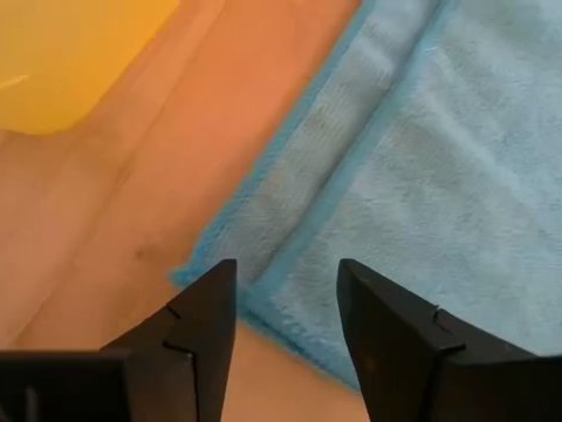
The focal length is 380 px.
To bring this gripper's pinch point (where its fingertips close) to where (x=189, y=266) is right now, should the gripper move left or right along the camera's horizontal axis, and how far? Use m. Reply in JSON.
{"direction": "left", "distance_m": 0.030}

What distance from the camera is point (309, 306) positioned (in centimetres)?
12.5

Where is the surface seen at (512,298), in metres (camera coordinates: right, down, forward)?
(0.087, 0.033, 0.149)

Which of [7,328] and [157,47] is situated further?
[157,47]

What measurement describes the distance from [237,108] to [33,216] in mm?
73

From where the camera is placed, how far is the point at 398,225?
0.141 meters

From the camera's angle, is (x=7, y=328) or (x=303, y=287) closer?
(x=7, y=328)

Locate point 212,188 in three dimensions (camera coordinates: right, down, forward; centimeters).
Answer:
(-2.3, -0.7, 12.3)

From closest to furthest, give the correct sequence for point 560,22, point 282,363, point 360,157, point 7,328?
point 7,328 < point 282,363 < point 360,157 < point 560,22

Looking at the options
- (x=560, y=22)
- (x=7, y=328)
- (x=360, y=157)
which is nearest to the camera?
(x=7, y=328)

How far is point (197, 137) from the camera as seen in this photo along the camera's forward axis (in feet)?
0.408

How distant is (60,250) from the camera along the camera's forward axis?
0.105 meters

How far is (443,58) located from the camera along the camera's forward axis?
6.37 inches

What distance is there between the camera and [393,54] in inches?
6.10

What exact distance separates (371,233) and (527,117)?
0.093m

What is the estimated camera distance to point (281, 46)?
0.141 m

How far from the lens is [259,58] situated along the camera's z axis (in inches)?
5.39

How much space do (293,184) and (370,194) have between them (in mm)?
29

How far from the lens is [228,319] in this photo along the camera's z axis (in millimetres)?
91

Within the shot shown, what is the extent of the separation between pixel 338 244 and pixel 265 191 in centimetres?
3.1

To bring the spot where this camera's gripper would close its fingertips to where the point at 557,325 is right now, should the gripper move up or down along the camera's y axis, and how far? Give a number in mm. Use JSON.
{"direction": "down", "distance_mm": 24}

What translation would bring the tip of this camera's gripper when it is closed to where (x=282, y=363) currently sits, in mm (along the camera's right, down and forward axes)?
(-1, 28, 9)

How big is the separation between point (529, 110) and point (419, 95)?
54 mm

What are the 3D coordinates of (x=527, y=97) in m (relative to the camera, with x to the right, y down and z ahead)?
(0.106, -0.049, 0.171)

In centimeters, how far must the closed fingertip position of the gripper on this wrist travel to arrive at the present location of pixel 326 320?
2.6

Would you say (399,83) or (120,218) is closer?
(120,218)

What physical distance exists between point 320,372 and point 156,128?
0.095m
